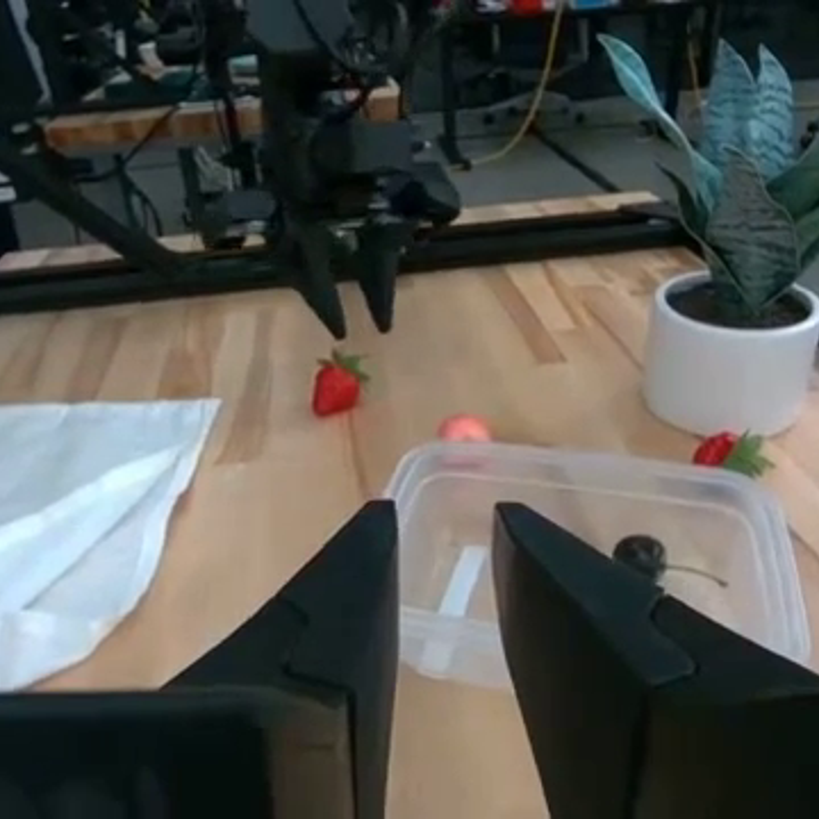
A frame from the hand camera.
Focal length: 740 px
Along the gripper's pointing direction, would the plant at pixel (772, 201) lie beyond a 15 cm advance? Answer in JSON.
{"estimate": true}
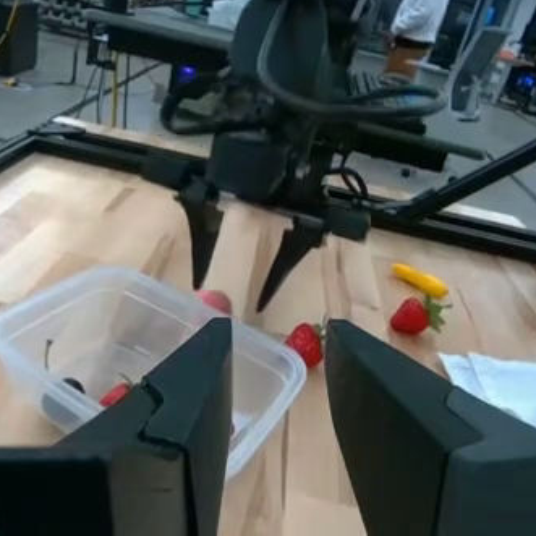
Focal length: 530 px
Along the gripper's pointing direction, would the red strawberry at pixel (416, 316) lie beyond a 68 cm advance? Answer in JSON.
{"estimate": false}
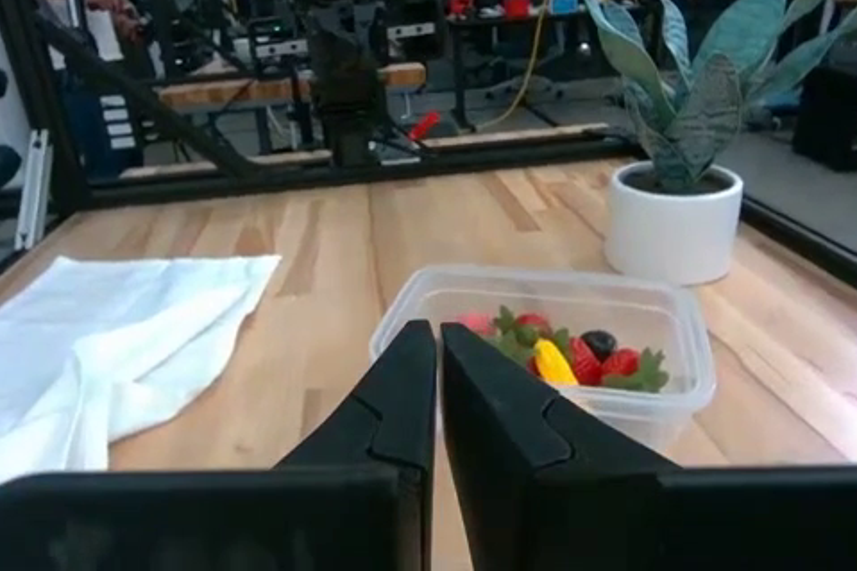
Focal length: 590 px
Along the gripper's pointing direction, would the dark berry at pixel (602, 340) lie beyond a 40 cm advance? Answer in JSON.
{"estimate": false}
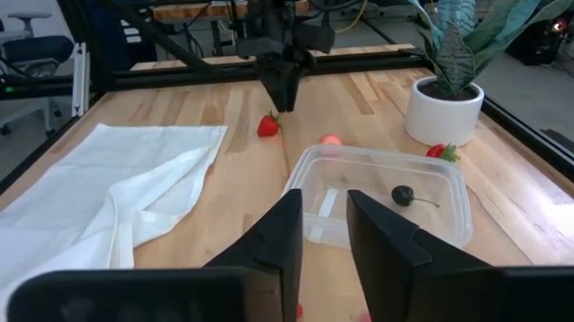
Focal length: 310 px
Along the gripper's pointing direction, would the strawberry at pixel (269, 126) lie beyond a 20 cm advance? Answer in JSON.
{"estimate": true}
